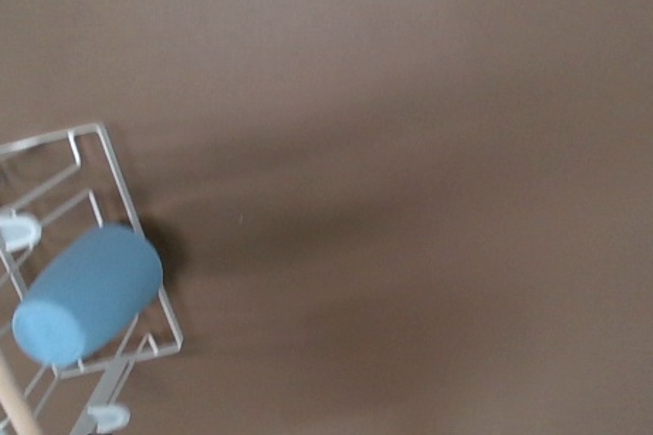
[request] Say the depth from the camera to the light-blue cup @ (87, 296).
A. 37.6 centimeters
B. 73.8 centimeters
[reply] A
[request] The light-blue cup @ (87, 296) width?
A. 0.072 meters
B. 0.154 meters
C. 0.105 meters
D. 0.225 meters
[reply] A
